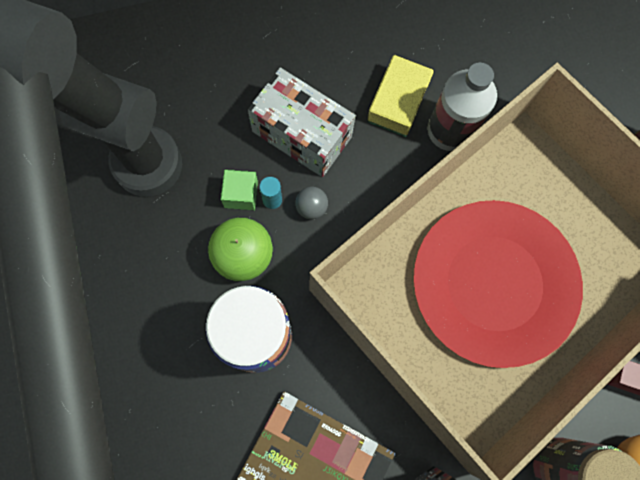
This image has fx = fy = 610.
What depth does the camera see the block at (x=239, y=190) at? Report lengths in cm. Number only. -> 78.2
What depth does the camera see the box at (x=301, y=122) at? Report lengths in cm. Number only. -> 77.3
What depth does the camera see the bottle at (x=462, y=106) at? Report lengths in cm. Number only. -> 73.4
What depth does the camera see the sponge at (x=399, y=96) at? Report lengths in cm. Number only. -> 82.1
